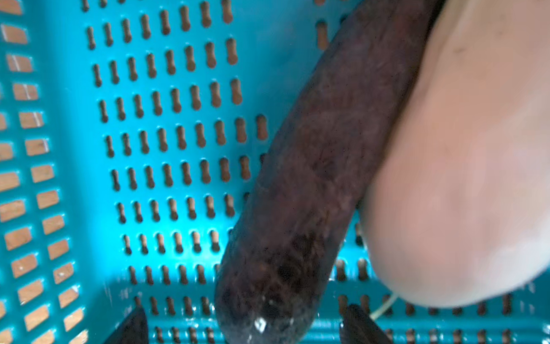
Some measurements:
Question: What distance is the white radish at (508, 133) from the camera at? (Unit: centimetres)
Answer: Around 7.1 cm.

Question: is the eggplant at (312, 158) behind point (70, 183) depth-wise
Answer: No.

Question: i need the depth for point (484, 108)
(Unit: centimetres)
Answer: Around 7.3 cm.

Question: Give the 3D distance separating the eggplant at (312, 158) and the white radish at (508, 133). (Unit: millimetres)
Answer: Around 46 mm.

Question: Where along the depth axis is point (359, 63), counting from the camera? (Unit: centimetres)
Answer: Around 8.4 cm.

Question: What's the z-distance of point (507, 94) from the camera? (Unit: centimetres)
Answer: Around 7.1 cm.

